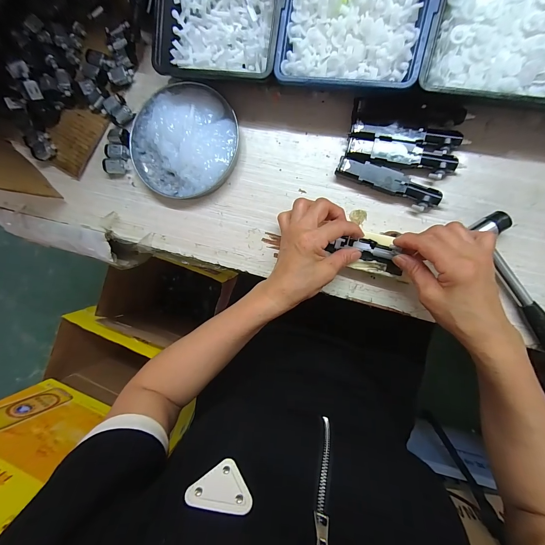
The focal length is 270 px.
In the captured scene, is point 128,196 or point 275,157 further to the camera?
point 128,196

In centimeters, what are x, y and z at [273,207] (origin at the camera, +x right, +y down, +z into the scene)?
(0.2, -8.3, 34.1)

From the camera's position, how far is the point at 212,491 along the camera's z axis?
0.564ft

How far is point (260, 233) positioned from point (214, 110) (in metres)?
0.17

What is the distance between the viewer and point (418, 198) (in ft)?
1.00

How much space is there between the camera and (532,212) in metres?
0.30

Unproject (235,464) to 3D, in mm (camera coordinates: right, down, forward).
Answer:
(-26, 134, 186)

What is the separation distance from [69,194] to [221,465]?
40.6cm

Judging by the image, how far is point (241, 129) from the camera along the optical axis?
1.135 feet

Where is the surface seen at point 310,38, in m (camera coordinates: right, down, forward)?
(0.040, -0.243, 0.278)

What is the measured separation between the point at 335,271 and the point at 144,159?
0.988ft

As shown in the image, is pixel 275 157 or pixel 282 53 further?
pixel 275 157

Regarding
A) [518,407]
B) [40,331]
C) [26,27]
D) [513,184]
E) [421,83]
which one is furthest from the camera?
[40,331]

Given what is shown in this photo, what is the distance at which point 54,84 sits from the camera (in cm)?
35.5

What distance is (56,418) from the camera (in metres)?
0.60

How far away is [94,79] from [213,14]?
0.597ft

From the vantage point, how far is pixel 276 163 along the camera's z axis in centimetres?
34.1

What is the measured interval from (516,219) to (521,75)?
0.465ft

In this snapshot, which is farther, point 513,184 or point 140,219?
point 140,219

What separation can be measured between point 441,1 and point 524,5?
7.2cm

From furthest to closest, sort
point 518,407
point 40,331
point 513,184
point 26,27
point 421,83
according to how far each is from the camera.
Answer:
point 40,331 → point 26,27 → point 513,184 → point 421,83 → point 518,407

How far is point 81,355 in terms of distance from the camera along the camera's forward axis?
87.9 centimetres

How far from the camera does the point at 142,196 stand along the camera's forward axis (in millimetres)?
371
